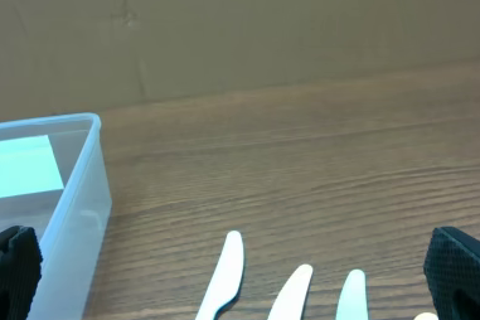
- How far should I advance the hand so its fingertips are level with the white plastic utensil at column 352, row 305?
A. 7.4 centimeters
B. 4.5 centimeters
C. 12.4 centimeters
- C
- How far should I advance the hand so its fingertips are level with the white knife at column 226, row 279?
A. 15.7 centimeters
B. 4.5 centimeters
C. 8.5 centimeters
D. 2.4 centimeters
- A
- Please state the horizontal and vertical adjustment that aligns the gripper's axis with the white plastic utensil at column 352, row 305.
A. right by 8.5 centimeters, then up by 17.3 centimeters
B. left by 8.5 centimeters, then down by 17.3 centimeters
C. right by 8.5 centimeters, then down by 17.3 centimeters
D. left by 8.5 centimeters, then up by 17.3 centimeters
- C
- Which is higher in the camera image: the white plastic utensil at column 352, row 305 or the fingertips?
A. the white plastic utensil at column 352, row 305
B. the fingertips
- B
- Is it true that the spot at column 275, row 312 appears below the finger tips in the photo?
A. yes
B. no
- A
